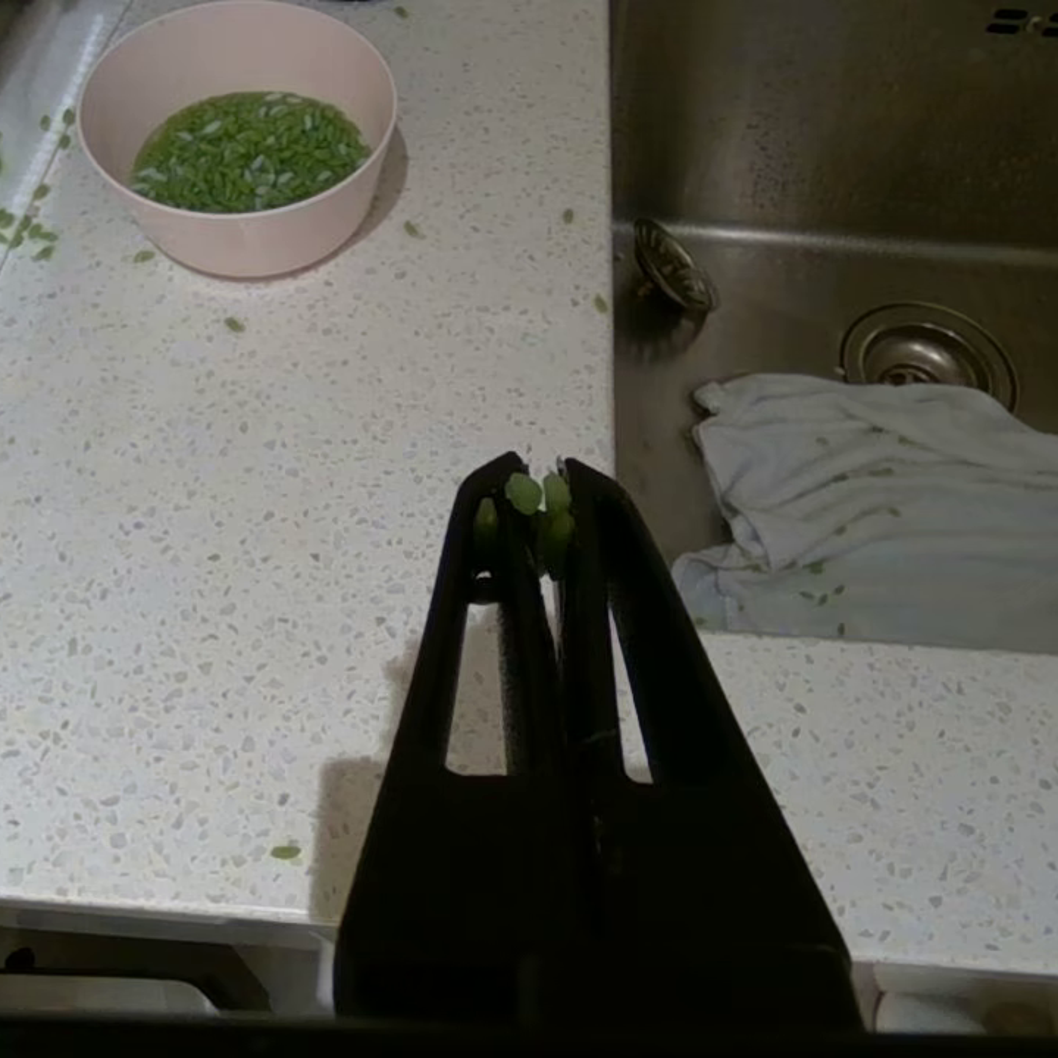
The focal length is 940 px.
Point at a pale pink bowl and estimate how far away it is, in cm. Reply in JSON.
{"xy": [237, 46], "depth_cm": 39.1}
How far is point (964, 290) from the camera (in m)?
0.668
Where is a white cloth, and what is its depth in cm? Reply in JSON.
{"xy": [942, 526], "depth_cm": 57.3}
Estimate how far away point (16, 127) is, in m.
0.423
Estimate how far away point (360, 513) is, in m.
0.342
